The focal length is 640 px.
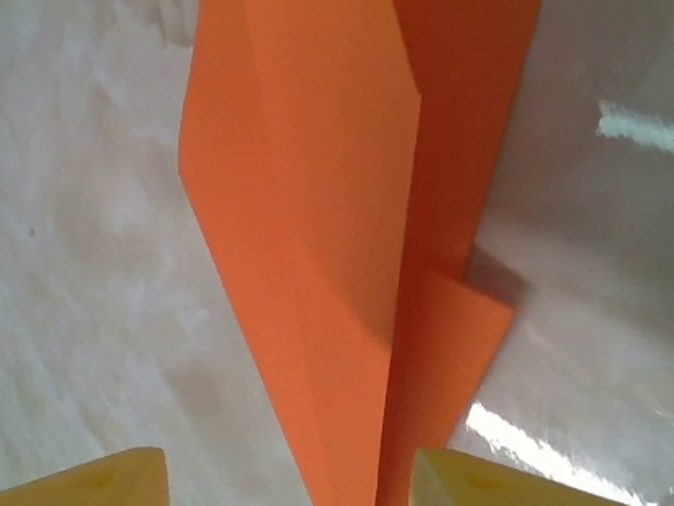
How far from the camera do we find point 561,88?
0.12m

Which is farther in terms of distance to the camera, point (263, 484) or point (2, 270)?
point (2, 270)

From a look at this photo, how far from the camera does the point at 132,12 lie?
189 millimetres

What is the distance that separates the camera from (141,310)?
0.20 m

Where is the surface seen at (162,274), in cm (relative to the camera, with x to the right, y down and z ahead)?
(-5.5, 0.7, 19.6)

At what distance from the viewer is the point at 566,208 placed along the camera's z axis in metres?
0.12

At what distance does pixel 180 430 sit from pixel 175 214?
69mm

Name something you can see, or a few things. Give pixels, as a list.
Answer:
- plane [350, 167]

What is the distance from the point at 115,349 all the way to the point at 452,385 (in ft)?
0.42

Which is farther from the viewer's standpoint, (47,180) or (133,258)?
(47,180)

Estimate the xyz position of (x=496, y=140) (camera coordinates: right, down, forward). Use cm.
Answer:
(3.1, -2.2, 12.8)

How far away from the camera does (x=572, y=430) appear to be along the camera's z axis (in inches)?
5.03

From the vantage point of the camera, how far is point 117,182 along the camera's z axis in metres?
0.20

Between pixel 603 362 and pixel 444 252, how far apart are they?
36 millimetres

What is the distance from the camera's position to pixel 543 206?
4.92 inches

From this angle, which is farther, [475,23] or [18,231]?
[18,231]

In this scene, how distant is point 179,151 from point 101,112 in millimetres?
41

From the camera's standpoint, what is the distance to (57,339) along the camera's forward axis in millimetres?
240
